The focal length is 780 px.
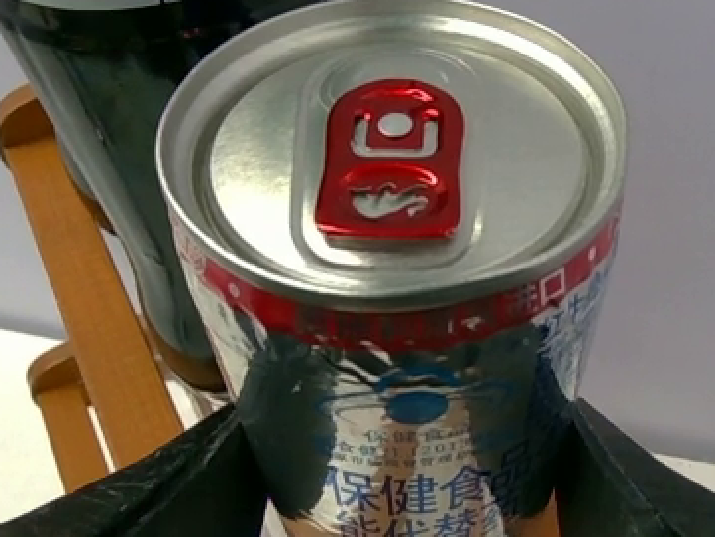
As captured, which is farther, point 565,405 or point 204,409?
point 204,409

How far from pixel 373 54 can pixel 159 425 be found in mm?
145

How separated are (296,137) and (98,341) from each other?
0.166 metres

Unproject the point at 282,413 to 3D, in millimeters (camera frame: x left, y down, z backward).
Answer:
(9, 18, -95)

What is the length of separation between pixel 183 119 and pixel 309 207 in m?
0.020

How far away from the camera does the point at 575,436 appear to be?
0.389 ft

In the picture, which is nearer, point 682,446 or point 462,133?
point 462,133

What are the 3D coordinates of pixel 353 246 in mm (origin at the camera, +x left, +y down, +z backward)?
(0, -2, -78)

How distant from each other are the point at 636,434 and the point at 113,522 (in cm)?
48.5

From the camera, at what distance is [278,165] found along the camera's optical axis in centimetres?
8.7

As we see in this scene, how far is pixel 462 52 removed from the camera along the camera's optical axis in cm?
9.7

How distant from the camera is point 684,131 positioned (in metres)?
0.344

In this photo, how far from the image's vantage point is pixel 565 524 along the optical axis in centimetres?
12.7

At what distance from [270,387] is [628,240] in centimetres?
34.3

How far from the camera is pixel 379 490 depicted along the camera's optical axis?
10.0cm

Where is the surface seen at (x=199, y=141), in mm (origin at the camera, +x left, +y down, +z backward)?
(18, -14, -91)

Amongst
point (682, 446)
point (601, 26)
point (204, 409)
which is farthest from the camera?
point (682, 446)

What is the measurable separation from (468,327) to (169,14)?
0.078 metres

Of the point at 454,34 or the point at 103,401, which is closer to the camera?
the point at 454,34

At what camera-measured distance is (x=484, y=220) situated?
0.258 feet

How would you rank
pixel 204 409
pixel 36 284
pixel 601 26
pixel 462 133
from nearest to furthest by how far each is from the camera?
pixel 462 133, pixel 204 409, pixel 601 26, pixel 36 284

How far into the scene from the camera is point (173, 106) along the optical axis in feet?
0.298

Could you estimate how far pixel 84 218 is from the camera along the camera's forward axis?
26.6 centimetres
